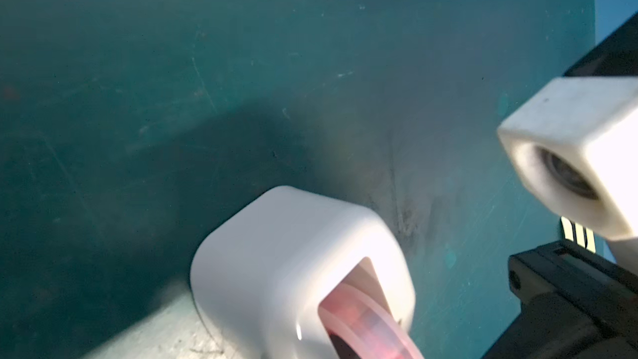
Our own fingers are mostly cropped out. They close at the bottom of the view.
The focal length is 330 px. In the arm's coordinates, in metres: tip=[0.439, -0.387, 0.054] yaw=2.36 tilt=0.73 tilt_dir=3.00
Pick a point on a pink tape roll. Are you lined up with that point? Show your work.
Pink tape roll: pixel (354, 319)
Where the gripper would land if lowered vertically: (303, 353)
Offset right in the picture: about 0.013 m
Offset up in the picture: about 0.008 m
Picture right, in the arm's axes = (cos(yaw), sin(yaw)) = (cos(2.36), sin(2.36)) = (-0.710, 0.704)
Picture up, in the arm's axes = (-sin(yaw), cos(yaw)) = (-0.704, -0.710)
Move = offset right * picture right + offset up * picture up = 0.013 * (-0.710, 0.704) + 0.008 * (-0.704, -0.710) = (-0.015, 0.003) m
Goal = tip + move = (0.439, -0.387) + (-0.015, 0.003) = (0.424, -0.384) m
Distance to move = sqrt((-0.015)^2 + 0.003^2) = 0.015 m
Lined up (within 0.02 m)? 0.015 < 0.02, so yes
